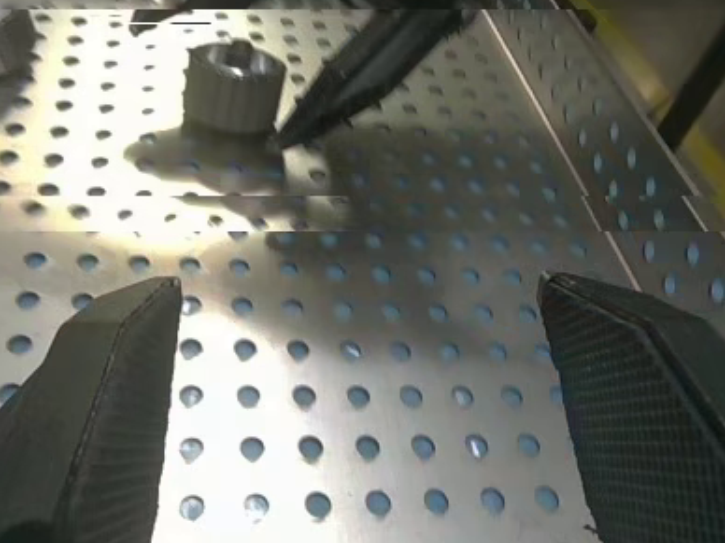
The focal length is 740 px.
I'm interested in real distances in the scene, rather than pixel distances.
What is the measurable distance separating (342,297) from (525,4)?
205mm

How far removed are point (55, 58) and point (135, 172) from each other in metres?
0.075

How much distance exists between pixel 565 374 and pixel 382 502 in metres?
0.092

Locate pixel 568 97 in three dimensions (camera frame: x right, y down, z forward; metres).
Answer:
(0.085, -0.072, 0.308)

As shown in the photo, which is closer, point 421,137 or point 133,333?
point 133,333

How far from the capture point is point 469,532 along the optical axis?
17.9cm

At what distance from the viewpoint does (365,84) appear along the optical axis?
0.250 meters

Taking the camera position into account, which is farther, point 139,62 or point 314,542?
point 139,62

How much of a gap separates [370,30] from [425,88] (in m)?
0.059

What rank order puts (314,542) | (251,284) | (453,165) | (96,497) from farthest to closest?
(453,165), (251,284), (314,542), (96,497)

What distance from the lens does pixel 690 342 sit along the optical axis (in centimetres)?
8.0

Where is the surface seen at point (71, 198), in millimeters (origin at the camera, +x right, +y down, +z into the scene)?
(-93, -23, 226)

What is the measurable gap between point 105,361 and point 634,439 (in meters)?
0.056

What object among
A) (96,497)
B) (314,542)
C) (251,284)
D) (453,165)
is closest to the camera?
(96,497)

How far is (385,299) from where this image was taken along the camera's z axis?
22.2cm

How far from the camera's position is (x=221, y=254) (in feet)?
0.728

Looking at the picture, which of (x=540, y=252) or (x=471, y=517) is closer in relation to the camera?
(x=471, y=517)

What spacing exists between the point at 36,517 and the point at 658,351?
0.062 metres

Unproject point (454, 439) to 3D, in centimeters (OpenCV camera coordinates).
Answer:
(2.4, 4.4, 19.5)

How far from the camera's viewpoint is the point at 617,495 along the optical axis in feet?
0.276

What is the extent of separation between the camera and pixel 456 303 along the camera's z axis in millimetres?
227

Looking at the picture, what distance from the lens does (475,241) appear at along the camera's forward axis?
24.9 cm

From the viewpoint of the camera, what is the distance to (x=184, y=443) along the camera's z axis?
0.589ft
